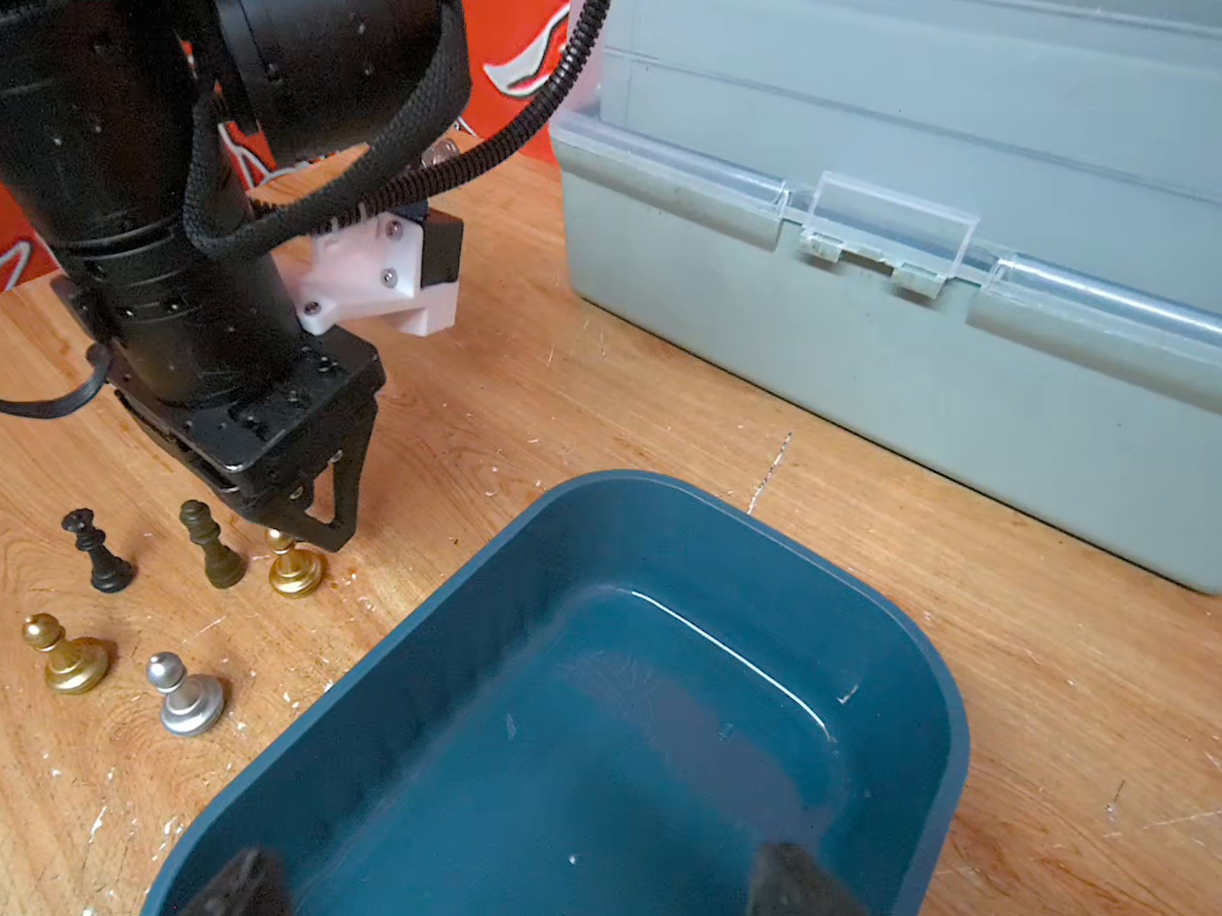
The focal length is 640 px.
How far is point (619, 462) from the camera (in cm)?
37.2
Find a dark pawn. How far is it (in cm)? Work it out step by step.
Location: (111, 572)
Edges: (67, 516), (123, 588)
Apparent size = √((123 - 67)² + (588 - 516)²) = 91 px
Physical size ≈ 4.3 cm
Distance from the camera = focal length · physical size / apparent size = 640 · 4.3 / 91 = 30.2 cm
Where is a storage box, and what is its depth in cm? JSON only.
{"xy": [1044, 214], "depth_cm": 26.7}
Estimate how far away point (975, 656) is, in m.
0.29
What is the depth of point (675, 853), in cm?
23.6
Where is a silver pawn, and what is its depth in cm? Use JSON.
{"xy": [192, 691], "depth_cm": 27.0}
